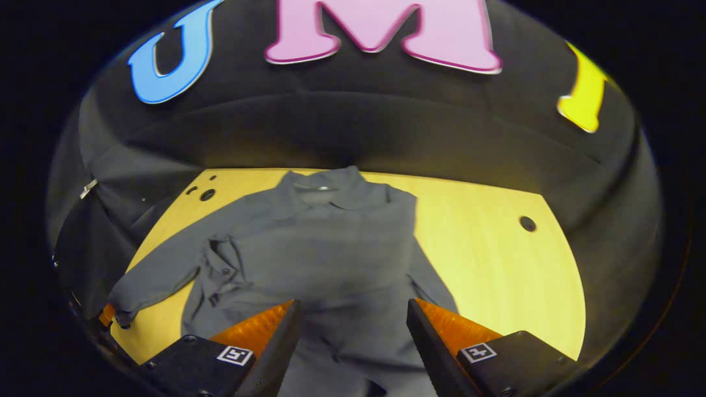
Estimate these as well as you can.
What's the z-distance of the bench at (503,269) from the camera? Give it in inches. 11.3
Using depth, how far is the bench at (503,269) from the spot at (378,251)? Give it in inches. 9.6
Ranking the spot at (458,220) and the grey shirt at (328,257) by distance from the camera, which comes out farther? spot at (458,220)
